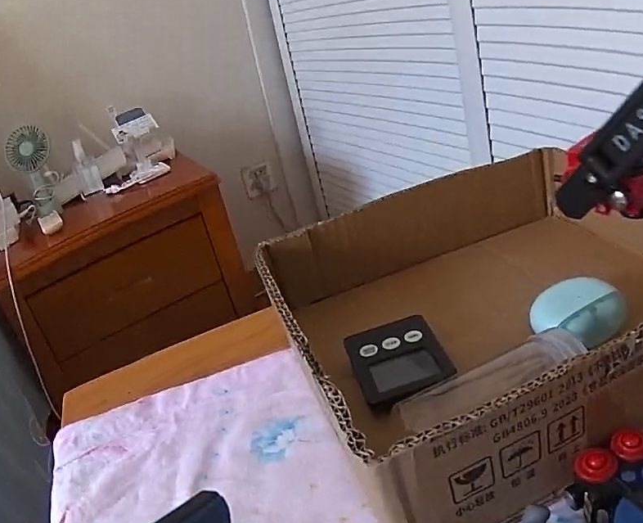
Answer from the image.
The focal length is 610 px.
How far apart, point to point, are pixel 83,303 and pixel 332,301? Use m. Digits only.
0.792
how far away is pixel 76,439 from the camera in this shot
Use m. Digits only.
0.405
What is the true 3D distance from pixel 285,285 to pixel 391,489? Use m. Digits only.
0.243
